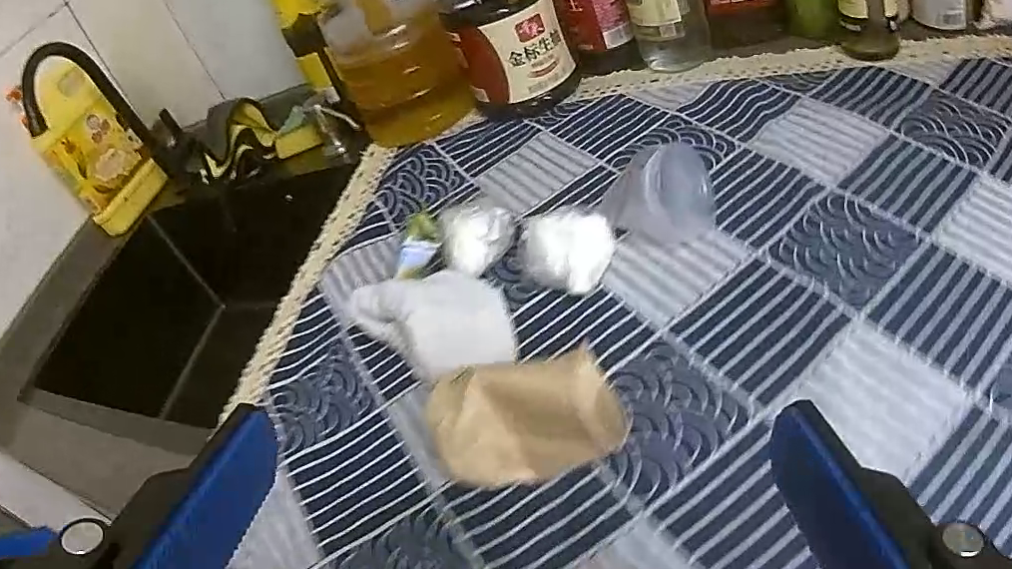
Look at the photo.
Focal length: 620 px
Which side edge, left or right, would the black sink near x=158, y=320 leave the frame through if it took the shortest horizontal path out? left
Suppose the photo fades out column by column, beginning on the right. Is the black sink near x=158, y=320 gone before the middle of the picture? no
